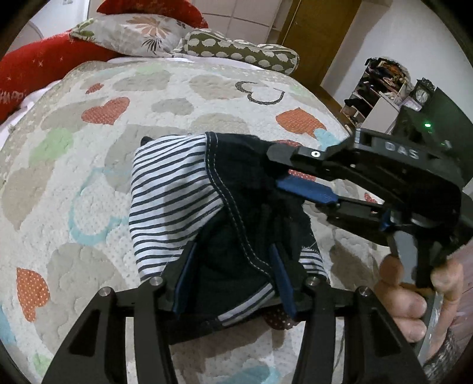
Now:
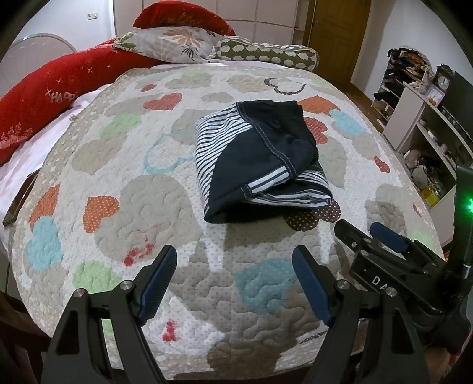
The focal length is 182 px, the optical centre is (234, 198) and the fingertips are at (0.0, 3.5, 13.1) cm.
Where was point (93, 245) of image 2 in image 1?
[38, 340]
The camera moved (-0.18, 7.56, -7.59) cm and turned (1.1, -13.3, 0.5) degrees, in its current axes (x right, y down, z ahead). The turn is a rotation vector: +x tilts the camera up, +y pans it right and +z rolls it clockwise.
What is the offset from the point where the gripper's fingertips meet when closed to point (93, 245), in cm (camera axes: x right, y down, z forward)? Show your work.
Match in image 1: (38, 340)
Lens distortion: too large to triangulate
Depth by eye ≈ 15.5 cm
Right of the camera ≈ -16.0 cm
Down from the camera ≈ 5.3 cm
From the fingertips = (right, down, depth) − fingertips = (-16.0, 5.3, 15.5) − (0.0, 3.5, 13.1) = (-16.0, 1.8, 2.4) cm
Between the fingers? no
